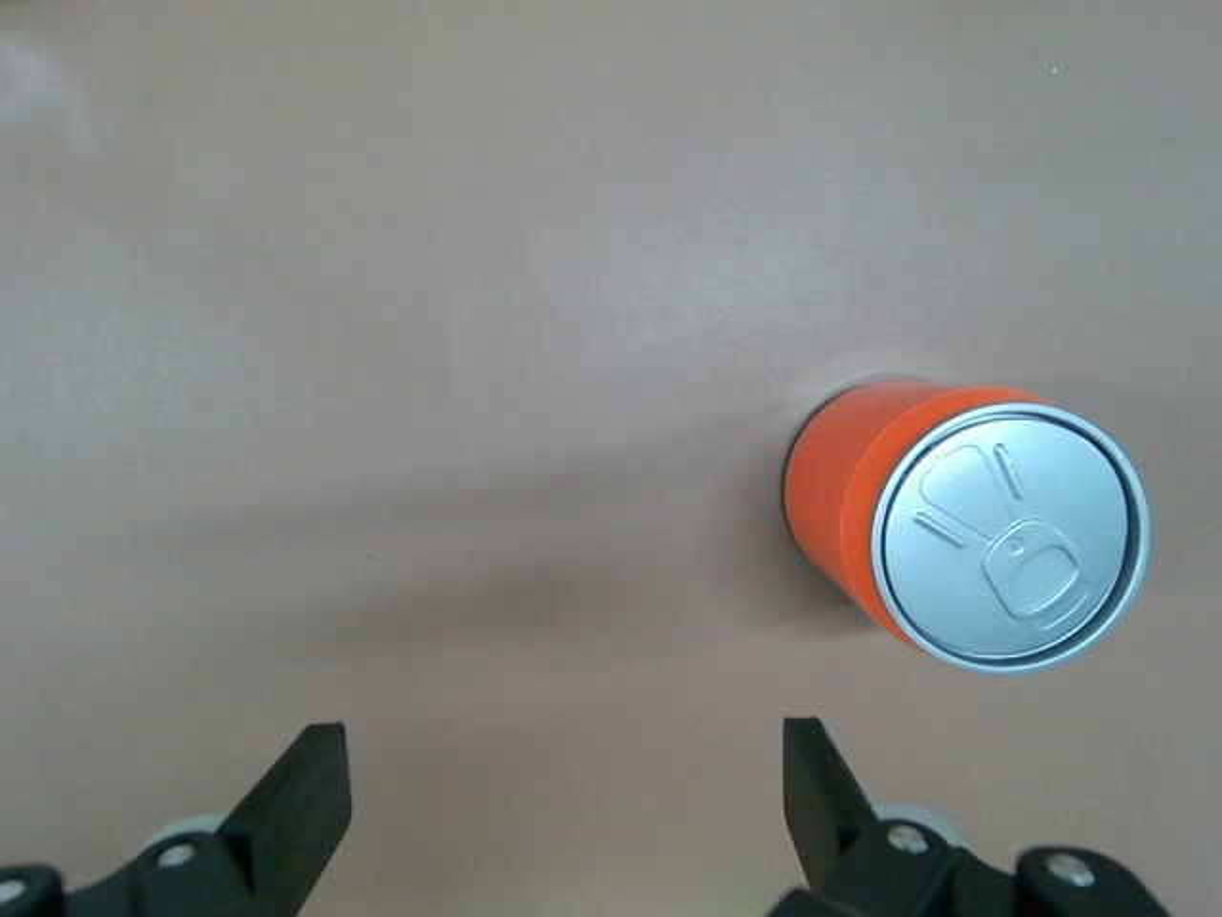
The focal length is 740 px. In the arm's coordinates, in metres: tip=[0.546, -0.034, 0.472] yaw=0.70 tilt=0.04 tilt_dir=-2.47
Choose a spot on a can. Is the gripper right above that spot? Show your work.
Can: pixel (978, 516)
Spot straight below the gripper: (619, 467)
Error right in the image: about 0.218 m
Error up in the image: about -0.008 m
Image right, in the arm's axes = (cos(yaw), sin(yaw)) = (cos(0.70), sin(0.70)) = (0.765, 0.644)
Image up, in the arm's axes = (-sin(yaw), cos(yaw)) = (-0.644, 0.765)
Move = error right * image right + error up * image up = 0.218 * (0.765, 0.644) + (-0.008) * (-0.644, 0.765) = (0.172, 0.134) m
New position = tip + move = (0.546, -0.034) + (0.172, 0.134) = (0.718, 0.100) m
Distance to move = sqrt(0.172^2 + 0.134^2) = 0.218 m
Lined up (within 0.02 m)? 0.218 >= 0.02, so no
